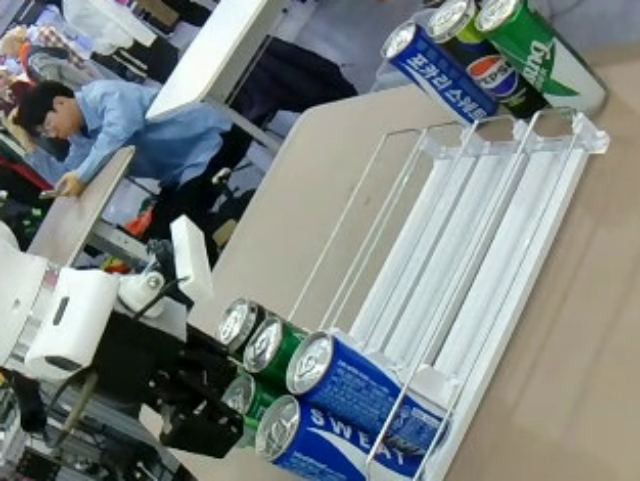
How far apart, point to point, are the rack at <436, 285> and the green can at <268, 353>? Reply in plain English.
A straight line from the rack at <436, 285> to the green can at <268, 353> would be 192 mm long.
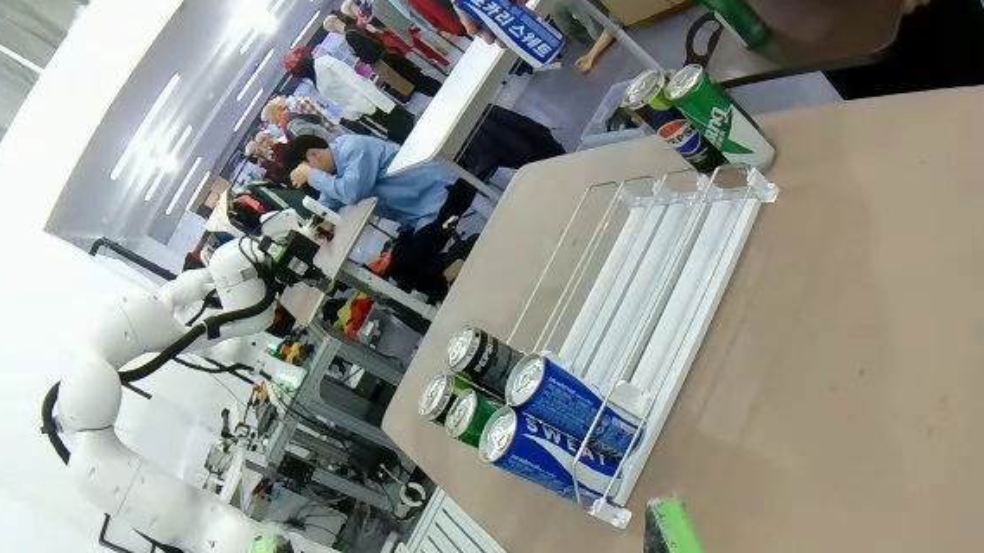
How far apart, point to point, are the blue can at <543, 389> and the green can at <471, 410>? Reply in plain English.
A straight line from the blue can at <543, 389> to the green can at <471, 410> would be 101 mm long.
